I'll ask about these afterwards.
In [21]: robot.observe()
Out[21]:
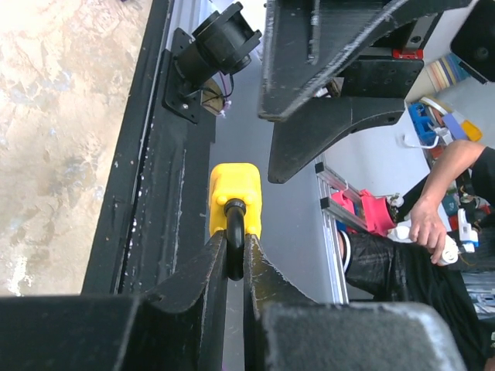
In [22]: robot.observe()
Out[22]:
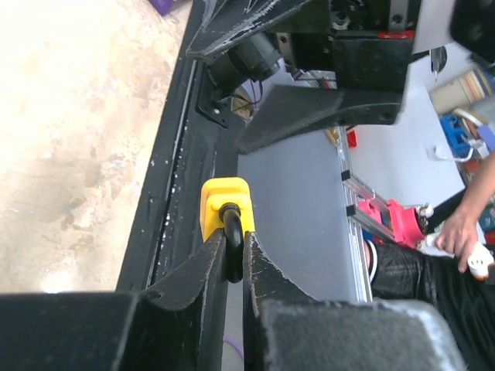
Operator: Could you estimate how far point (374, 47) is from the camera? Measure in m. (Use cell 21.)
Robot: It's roughly 0.204m from the lens.
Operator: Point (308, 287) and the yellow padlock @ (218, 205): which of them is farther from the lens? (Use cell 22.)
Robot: Looks like point (308, 287).
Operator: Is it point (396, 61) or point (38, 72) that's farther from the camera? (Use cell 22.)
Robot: Point (38, 72) is further away.
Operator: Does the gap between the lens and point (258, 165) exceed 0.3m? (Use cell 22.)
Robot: Yes
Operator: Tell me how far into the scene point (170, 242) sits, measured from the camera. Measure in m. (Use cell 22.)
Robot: Maybe 0.381m.
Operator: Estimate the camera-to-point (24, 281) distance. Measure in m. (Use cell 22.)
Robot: About 0.262m from the camera.
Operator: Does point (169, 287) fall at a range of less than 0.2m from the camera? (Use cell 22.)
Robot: Yes
